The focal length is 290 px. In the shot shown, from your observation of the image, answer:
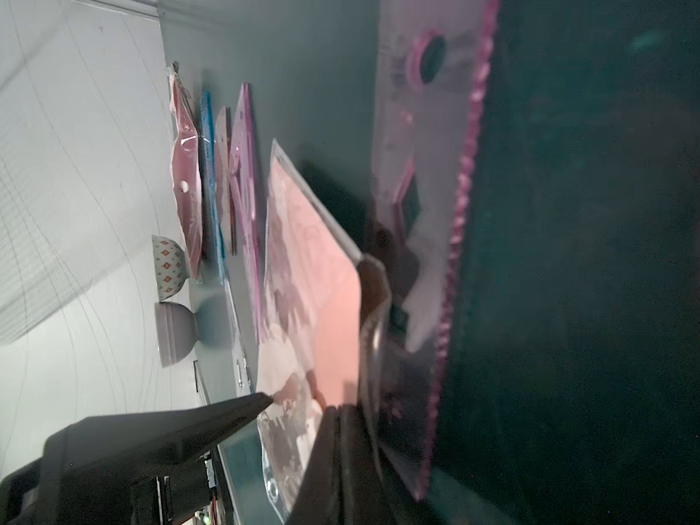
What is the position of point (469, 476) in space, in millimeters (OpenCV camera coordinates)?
(26, 43, 66)

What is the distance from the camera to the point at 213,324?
0.358 meters

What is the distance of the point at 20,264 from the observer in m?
0.502

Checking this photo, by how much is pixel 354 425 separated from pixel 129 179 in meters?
0.702

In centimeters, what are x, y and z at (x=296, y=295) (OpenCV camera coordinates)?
(-2.2, 1.2, 11.7)

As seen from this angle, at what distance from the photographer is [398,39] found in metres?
0.070

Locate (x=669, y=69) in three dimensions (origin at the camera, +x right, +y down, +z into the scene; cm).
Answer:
(3.8, -2.2, 3.7)

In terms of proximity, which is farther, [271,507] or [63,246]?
[63,246]

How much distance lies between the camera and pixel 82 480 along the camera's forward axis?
0.347 ft

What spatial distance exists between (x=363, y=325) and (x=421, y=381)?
0.020 meters

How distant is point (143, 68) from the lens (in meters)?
0.562

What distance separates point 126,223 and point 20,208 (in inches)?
6.23

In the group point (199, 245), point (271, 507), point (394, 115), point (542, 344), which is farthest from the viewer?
point (199, 245)

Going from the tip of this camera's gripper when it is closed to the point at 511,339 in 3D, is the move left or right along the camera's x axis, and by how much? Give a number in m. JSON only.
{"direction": "right", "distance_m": 0.034}

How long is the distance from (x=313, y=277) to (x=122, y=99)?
70.0cm

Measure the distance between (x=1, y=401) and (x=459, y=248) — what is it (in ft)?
2.785

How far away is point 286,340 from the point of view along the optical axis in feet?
0.432

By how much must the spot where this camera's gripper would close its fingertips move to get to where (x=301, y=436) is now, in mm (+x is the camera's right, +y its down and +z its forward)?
(-16, 22, 33)

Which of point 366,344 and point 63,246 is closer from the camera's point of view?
point 366,344

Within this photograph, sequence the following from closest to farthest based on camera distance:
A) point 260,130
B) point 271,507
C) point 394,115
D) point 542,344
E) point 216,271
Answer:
1. point 542,344
2. point 394,115
3. point 260,130
4. point 271,507
5. point 216,271

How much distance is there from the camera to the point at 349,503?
2.34 inches

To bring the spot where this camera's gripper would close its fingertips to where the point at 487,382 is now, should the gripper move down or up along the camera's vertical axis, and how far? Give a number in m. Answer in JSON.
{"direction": "up", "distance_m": 0.027}

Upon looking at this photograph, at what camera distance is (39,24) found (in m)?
0.473

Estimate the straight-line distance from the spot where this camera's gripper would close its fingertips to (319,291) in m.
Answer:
0.041

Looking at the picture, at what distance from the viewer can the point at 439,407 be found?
0.071m

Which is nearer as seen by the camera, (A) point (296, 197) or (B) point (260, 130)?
(A) point (296, 197)

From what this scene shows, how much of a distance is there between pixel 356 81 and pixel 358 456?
0.093 metres
